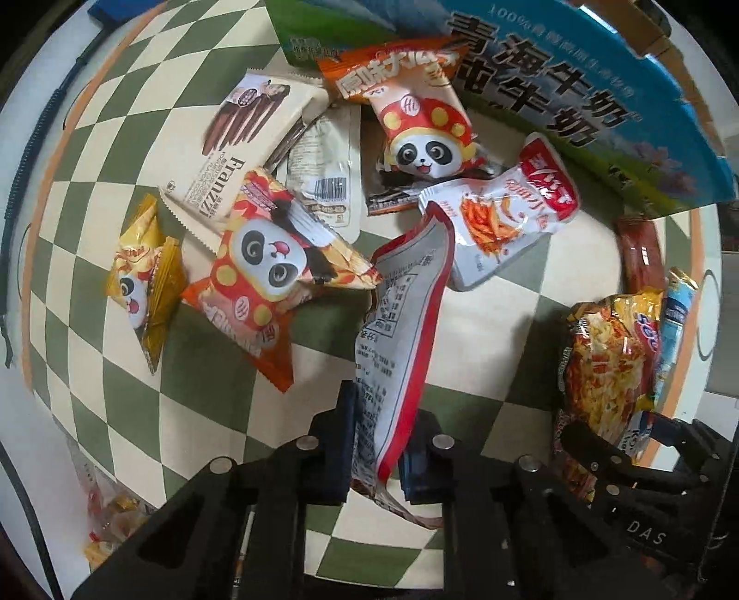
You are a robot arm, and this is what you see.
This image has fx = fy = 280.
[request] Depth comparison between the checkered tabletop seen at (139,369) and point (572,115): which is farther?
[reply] The checkered tabletop seen at (139,369)
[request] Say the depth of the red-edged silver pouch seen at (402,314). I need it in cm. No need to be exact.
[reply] 9 cm
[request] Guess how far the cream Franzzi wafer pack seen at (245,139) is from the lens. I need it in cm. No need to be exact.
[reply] 13 cm
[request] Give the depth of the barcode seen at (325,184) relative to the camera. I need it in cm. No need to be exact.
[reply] 14 cm
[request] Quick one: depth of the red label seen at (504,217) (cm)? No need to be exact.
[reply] 14 cm
